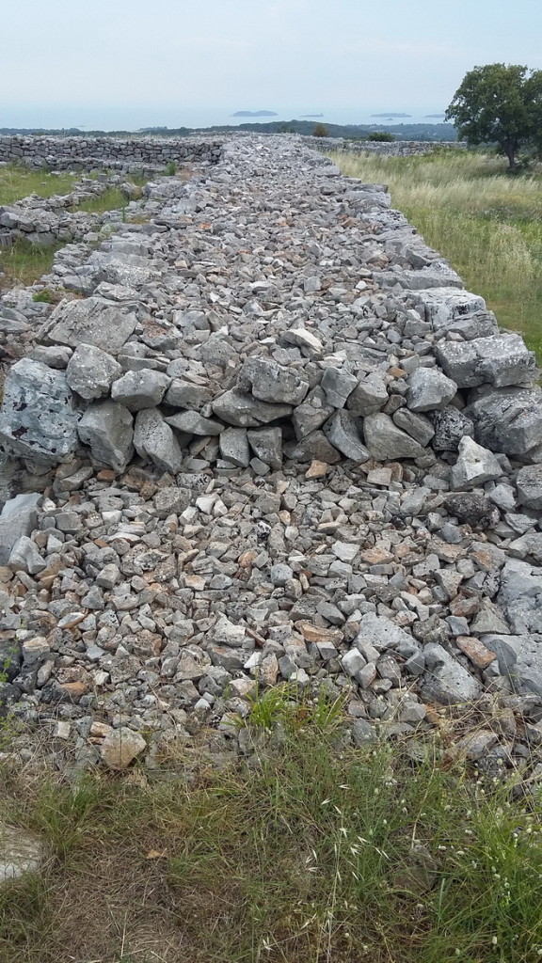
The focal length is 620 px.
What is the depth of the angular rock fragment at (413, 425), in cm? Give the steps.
Endpoints: (396, 411), (432, 439)
Real size ≈ 36.5 cm
Size in the image = √((432 - 396)² + (439 - 411)²) = 46 px
Depth = focal length · real size / size in the image = 620 · 36.5 / 46 = 492.0 cm
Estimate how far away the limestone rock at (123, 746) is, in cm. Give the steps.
Endpoints: (138, 733), (105, 766)
Real size ≈ 22.6 cm
Size in the image = √((138 - 105)² + (766 - 733)²) = 47 px
Depth = focal length · real size / size in the image = 620 · 22.6 / 47 = 298.1 cm
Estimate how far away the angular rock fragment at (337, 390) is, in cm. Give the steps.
Endpoints: (348, 371), (328, 404)
Real size ≈ 30.6 cm
Size in the image = √((348 - 328)² + (404 - 371)²) = 39 px
Depth = focal length · real size / size in the image = 620 · 30.6 / 39 = 486.5 cm
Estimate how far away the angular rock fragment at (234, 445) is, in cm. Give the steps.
Endpoints: (238, 428), (238, 467)
Real size ≈ 31.0 cm
Size in the image = 467 - 428 = 39 px
Depth = focal length · real size / size in the image = 620 · 31.0 / 39 = 492.8 cm
